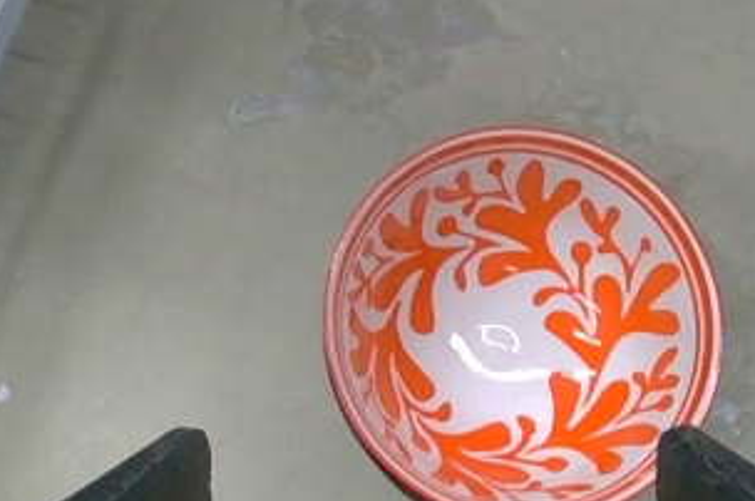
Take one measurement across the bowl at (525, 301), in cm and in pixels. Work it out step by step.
Real size ≈ 11.5 cm
Edge pixels: (398, 481), (639, 172)
Size in pixels = √((639 − 398)² + (481 − 172)²) = 392 px
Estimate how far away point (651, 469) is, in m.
0.27
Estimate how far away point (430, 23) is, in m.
0.41
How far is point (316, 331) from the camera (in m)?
0.38
